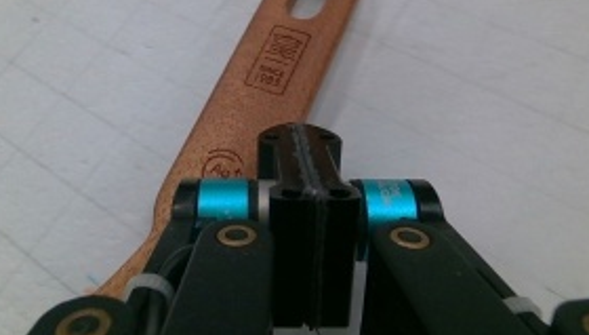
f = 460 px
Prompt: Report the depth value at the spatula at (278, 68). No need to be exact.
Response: 120 mm.

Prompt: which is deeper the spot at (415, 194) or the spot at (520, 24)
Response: It would be the spot at (520, 24).

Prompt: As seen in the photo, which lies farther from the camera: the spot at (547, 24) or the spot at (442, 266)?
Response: The more distant is the spot at (547, 24).

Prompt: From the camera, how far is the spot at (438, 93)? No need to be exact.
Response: It's 122 mm away.

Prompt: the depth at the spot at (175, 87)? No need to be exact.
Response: Maybe 126 mm.

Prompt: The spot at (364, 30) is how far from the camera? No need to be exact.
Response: Roughly 131 mm.

